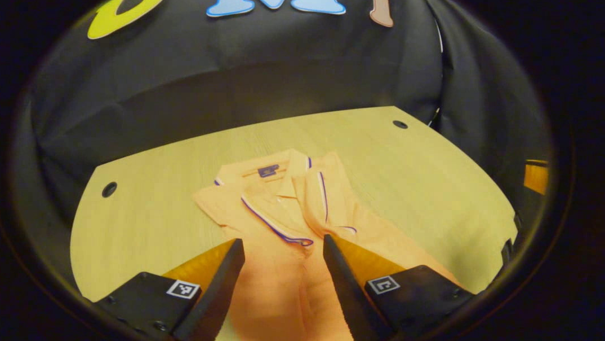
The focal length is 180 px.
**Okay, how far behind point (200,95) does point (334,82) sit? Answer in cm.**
13.6

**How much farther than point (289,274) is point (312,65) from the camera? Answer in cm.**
26.0

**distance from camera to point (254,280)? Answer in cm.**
18.5

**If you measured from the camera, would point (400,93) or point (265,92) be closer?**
point (265,92)

